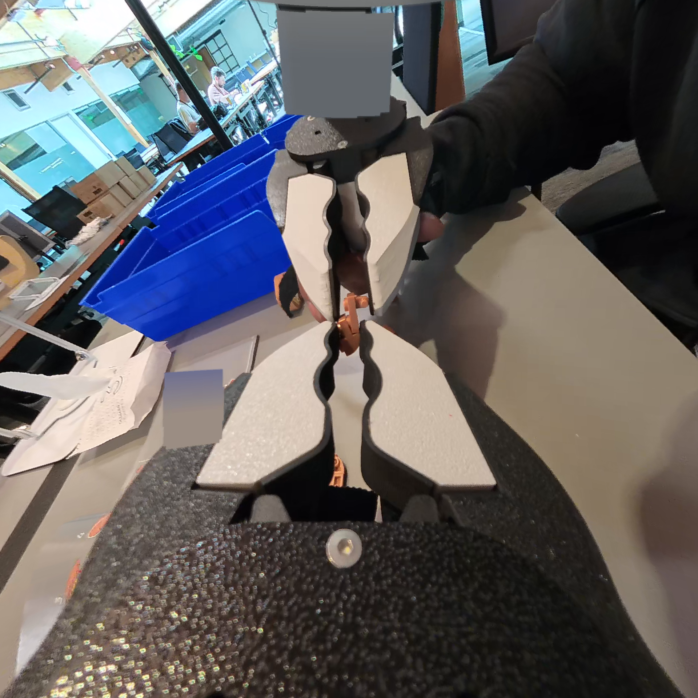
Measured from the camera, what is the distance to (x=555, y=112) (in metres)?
0.268

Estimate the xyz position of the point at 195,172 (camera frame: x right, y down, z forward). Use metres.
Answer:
(-0.414, -0.478, 0.792)

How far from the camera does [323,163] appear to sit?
0.168 m

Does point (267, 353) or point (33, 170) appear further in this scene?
point (33, 170)

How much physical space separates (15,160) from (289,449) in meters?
7.846

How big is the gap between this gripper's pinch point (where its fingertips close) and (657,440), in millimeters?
166

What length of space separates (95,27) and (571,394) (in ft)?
25.325

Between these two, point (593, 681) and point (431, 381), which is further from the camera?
point (431, 381)

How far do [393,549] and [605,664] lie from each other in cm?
2.9

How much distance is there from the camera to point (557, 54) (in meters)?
0.254

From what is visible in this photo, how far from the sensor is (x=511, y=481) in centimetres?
6.4

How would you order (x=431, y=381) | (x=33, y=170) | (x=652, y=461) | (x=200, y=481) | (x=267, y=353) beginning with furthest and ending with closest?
(x=33, y=170) → (x=267, y=353) → (x=652, y=461) → (x=431, y=381) → (x=200, y=481)

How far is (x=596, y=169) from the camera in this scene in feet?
4.482

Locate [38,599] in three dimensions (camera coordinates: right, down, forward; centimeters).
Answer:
(-21.4, 17.3, 20.2)

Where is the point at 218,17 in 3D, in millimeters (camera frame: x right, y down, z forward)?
(-2046, -5197, 4598)

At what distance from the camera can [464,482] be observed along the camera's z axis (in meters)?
0.063

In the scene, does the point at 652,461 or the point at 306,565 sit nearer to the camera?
the point at 306,565

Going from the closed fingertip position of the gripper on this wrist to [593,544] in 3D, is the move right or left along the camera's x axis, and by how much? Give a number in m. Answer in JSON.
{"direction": "right", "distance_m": 0.046}

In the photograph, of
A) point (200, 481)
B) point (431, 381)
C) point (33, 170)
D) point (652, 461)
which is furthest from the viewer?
point (33, 170)

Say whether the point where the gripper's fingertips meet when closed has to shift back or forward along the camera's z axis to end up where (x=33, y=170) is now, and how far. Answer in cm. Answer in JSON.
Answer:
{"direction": "forward", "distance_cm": 478.9}

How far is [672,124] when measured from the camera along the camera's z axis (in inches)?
7.90

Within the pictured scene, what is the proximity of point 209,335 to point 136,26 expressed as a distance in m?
7.553

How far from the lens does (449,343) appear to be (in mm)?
233

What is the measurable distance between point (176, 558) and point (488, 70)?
13.114 feet

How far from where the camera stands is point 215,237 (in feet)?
1.051

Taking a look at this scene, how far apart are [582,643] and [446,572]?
18 mm

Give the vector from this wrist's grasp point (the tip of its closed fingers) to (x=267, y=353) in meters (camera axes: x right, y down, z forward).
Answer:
(-0.089, 0.015, 0.180)
